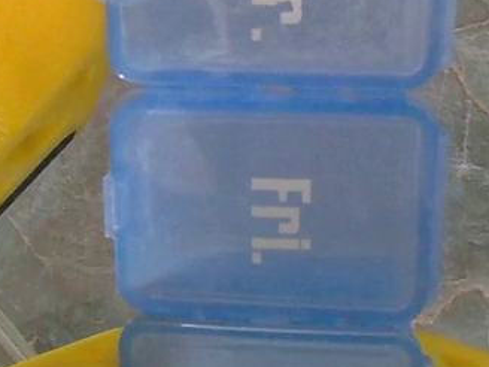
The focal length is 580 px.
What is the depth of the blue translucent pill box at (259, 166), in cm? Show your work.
True size ≈ 4.0 cm
Opposite edges: (111, 166), (445, 166)
Size in the image = 445 - 111 = 334 px
Depth = focal length × true size / size in the image = 580 × 4.0 / 334 = 6.9 cm
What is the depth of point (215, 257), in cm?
7.1
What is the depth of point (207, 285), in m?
0.071
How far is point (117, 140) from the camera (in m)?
0.070
